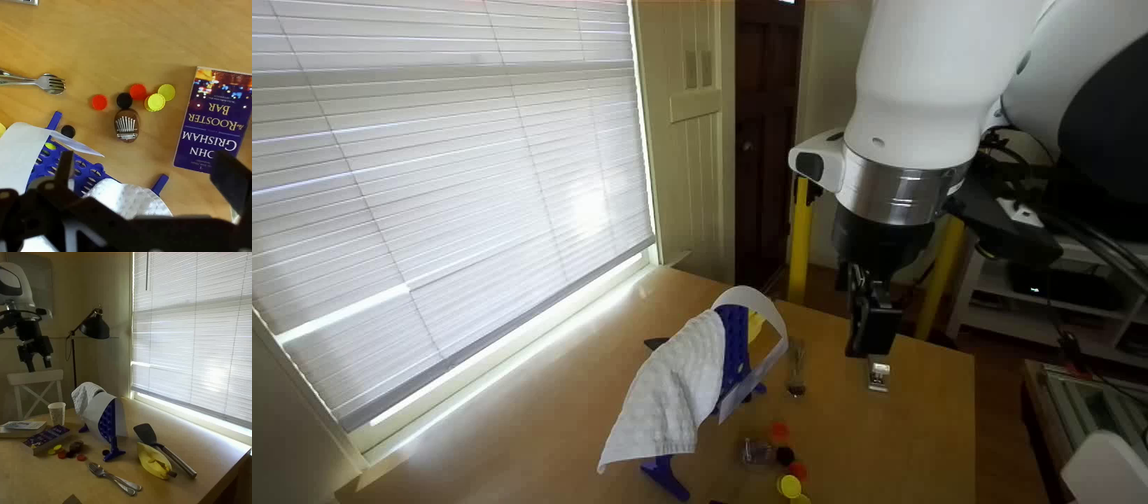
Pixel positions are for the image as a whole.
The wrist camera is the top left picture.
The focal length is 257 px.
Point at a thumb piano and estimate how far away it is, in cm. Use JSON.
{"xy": [127, 125], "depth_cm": 49.7}
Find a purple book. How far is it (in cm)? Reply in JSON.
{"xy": [216, 119], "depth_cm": 45.2}
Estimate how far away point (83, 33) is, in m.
0.487
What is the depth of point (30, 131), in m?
0.367
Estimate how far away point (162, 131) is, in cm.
51.1
